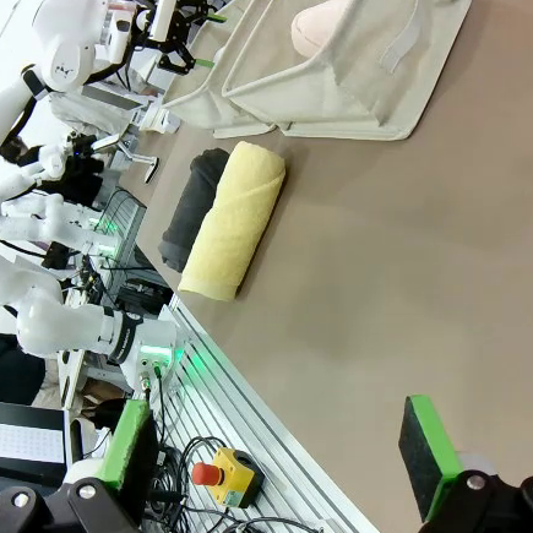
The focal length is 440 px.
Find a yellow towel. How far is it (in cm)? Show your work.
Position in the image: (232, 224)
Endpoints: (205, 297), (266, 148)
Size in pixels = √((266 - 205)² + (297 - 148)²) = 161 px
Physical size ≈ 21.0 cm
Distance = focal length · physical size / size in pixels = 440 · 21.0 / 161 = 57.4 cm
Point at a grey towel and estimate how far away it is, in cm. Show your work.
Position in the image: (190, 205)
Endpoints: (169, 266), (215, 149)
Size in pixels = √((215 - 169)² + (266 - 149)²) = 126 px
Physical size ≈ 20.8 cm
Distance = focal length · physical size / size in pixels = 440 · 20.8 / 126 = 72.6 cm
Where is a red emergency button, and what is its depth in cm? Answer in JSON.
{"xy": [219, 472], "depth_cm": 66.1}
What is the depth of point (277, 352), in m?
0.501
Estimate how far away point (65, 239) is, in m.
2.019
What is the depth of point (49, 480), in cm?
99.6
